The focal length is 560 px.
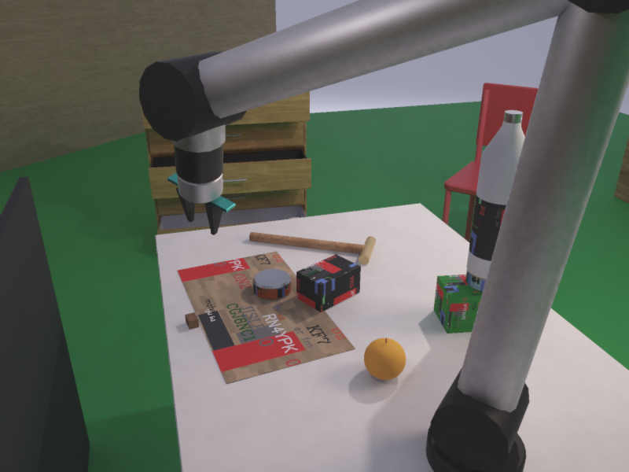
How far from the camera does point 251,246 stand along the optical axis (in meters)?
1.463

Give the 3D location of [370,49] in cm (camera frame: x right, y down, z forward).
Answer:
(6.2, -20.6, 62.0)

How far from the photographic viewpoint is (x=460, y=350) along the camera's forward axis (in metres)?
1.067

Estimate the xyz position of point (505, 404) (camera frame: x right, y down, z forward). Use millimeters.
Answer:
(249, 220, 734)

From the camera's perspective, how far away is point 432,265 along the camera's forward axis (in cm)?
137.1

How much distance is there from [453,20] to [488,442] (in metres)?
0.523

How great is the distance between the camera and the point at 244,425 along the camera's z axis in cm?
89.2

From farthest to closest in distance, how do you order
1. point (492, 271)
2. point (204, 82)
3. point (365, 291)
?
point (365, 291) → point (204, 82) → point (492, 271)

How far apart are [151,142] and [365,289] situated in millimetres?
1865

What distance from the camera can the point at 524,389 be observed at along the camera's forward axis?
2.614ft

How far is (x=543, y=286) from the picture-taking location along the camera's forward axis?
645 millimetres

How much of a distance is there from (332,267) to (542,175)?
26.52 inches

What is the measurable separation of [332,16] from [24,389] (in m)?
0.929

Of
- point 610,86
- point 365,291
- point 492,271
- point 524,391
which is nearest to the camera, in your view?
point 610,86

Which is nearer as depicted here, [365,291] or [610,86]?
[610,86]

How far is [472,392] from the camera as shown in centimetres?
74.3

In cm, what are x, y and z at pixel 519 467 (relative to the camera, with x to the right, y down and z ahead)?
(28.3, 32.0, 77.5)

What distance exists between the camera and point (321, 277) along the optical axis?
3.869ft

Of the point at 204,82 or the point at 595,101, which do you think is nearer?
the point at 595,101

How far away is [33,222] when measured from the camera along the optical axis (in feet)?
4.489

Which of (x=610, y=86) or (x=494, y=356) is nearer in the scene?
(x=610, y=86)

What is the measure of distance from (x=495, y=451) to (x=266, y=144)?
7.696ft

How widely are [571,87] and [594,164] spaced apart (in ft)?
0.284
